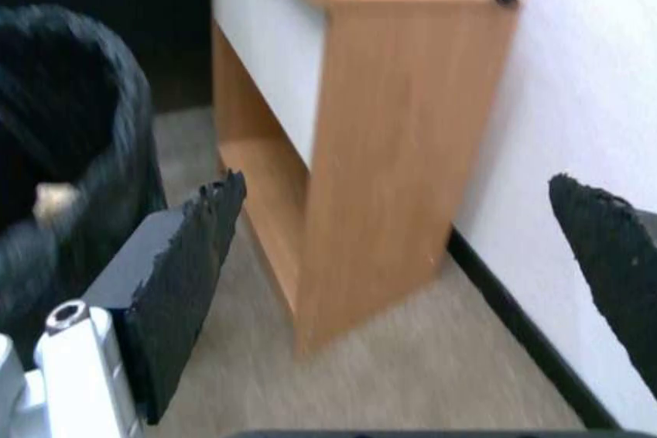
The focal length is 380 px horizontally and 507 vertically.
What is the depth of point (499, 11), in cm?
52.7
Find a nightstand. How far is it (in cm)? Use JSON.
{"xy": [399, 140], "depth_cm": 53.0}
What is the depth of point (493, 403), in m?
0.648
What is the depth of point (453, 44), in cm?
50.5
